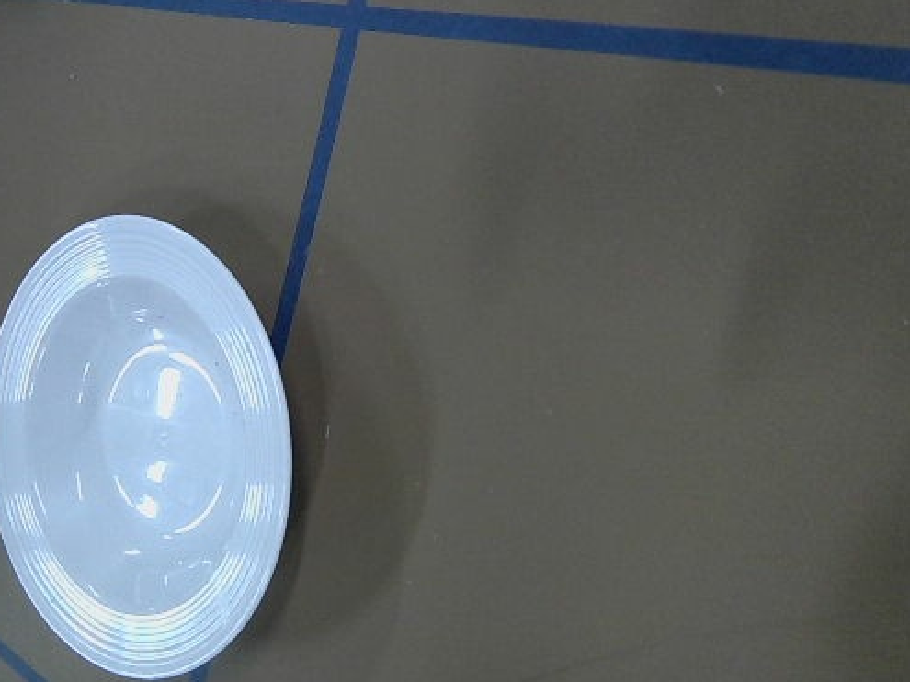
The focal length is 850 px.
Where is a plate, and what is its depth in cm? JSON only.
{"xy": [136, 423], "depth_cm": 43.8}
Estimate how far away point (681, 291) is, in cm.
28.8
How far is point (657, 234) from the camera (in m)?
0.29
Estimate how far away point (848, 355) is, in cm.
25.9
